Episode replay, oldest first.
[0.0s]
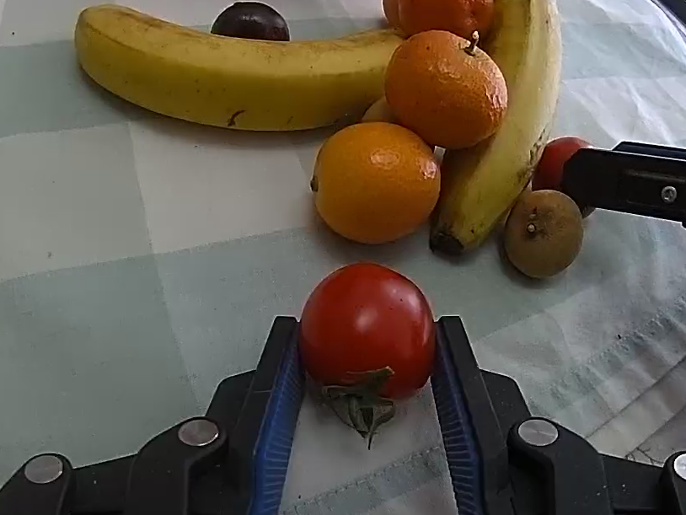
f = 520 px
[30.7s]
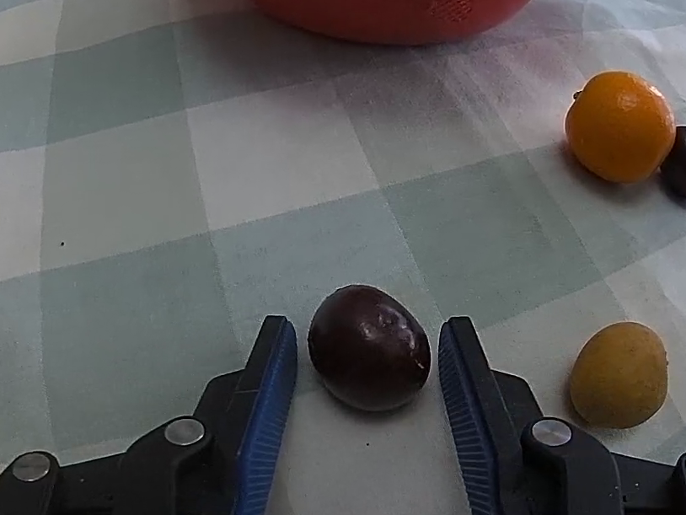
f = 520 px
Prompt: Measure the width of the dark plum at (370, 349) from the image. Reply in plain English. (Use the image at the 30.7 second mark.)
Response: Around 3.0 cm, I'd say.

